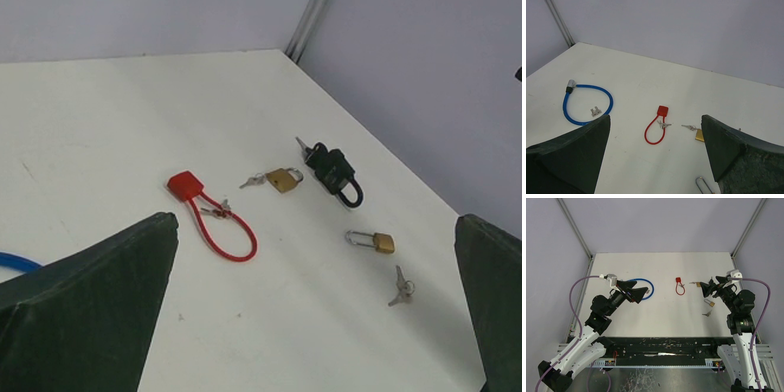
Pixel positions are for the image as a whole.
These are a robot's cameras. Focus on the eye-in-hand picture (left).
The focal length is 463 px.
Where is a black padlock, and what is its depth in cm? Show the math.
Pixel: (335, 172)
Edge pixels: (317, 181), (345, 158)
Span in the image = sqrt((345 - 317)**2 + (181 - 158)**2) = 36 px
Real span ~ 5.8 cm
Distance from the camera = focal length * real span / span in the image = 463 * 5.8 / 36 = 74.6 cm
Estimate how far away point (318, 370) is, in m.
0.479
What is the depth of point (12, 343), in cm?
7.1
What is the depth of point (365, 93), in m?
0.959
